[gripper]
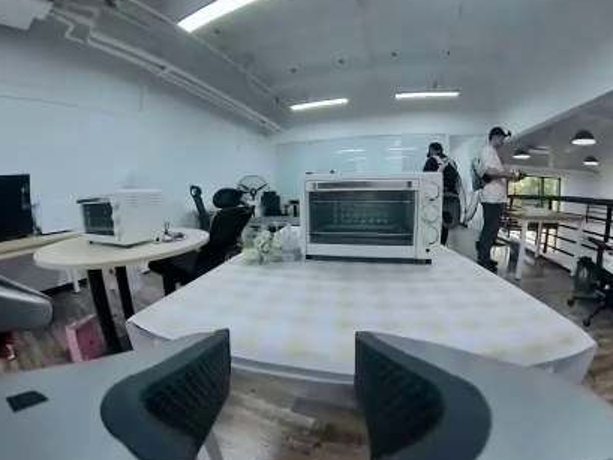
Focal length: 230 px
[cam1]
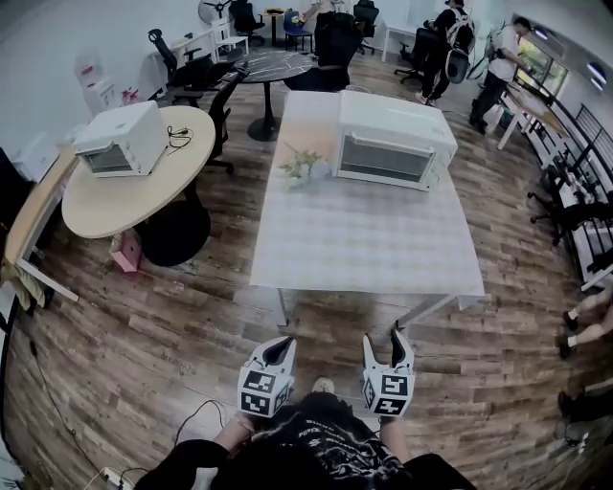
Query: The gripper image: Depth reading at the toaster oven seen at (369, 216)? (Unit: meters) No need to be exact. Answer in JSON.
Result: {"result_m": 0.70}
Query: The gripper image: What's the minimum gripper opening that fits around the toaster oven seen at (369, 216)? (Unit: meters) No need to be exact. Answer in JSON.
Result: {"result_m": 0.26}
